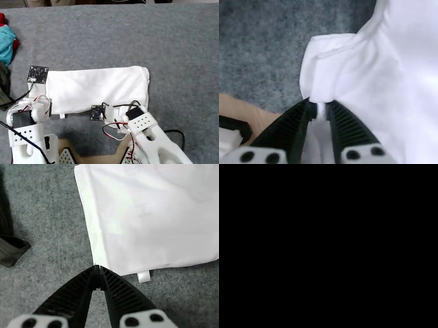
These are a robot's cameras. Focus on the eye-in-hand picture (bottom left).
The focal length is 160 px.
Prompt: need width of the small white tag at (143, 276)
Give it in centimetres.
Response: 1.5 cm

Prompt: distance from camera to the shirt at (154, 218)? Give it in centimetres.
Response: 19.2 cm

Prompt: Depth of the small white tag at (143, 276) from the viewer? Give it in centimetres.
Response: 19.4 cm

